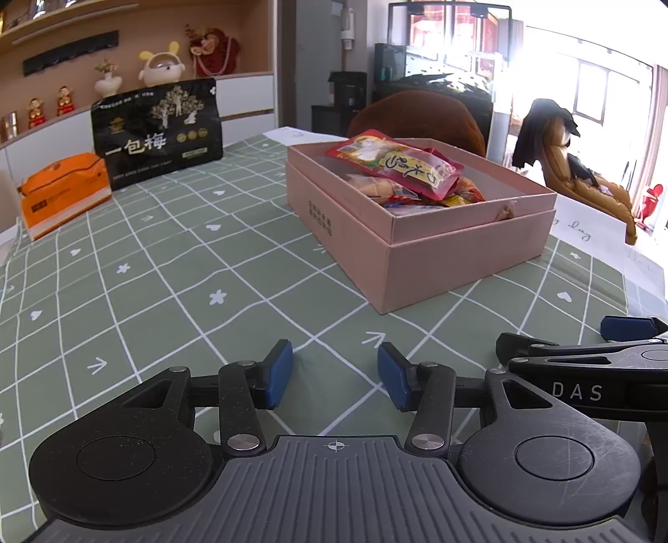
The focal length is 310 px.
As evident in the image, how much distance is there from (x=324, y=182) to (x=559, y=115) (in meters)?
1.967

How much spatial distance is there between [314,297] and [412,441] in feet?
0.519

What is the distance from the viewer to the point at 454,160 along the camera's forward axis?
1.150ft

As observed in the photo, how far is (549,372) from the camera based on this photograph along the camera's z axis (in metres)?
0.106

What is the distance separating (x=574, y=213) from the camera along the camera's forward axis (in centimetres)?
35.1

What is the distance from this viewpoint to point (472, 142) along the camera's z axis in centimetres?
87.5

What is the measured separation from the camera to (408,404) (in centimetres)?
9.8

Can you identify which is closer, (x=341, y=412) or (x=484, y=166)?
(x=341, y=412)

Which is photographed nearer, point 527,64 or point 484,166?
point 484,166

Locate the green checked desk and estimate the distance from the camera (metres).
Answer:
[175,267], 0.241 metres

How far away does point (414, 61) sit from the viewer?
81.13 inches

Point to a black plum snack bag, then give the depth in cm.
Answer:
(156, 132), 44.0 cm

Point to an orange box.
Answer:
(63, 191)

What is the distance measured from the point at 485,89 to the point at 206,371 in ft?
7.416

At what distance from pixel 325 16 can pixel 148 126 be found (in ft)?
9.001

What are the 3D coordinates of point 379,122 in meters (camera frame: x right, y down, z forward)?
(0.168, -0.571, 1.057)

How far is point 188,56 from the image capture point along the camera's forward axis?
1146mm

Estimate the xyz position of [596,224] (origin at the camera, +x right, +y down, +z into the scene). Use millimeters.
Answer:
(378, -75, 329)

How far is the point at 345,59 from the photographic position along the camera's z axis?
2.136 meters

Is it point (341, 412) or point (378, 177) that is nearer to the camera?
point (341, 412)
